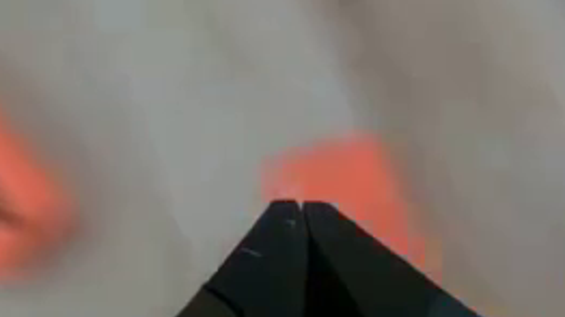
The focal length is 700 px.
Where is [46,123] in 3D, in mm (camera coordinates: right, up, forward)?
(-53, 8, 154)

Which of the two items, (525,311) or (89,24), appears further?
(89,24)

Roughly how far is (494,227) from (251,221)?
0.046 m

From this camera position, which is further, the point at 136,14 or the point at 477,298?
the point at 136,14

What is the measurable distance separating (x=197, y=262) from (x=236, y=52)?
45 mm

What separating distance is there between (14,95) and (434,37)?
0.094 meters

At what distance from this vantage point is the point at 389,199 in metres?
0.138

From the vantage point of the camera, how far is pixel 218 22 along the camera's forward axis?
0.152 metres

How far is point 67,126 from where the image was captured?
0.153m

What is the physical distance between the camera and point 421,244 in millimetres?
135

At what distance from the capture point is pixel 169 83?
15.1 centimetres

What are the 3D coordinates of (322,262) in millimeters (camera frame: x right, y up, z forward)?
(5, -12, 86)

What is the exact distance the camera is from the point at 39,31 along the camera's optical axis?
15.9cm

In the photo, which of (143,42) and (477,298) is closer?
(477,298)

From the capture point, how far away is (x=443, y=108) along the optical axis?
140mm

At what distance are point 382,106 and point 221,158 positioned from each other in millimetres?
34

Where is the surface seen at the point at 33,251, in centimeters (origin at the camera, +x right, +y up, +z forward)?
(-4.9, -1.8, 13.7)

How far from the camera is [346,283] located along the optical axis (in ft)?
0.258

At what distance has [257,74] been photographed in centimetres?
14.8

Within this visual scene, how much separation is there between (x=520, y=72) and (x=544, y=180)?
0.021 metres

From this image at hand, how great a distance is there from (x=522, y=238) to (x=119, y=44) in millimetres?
93
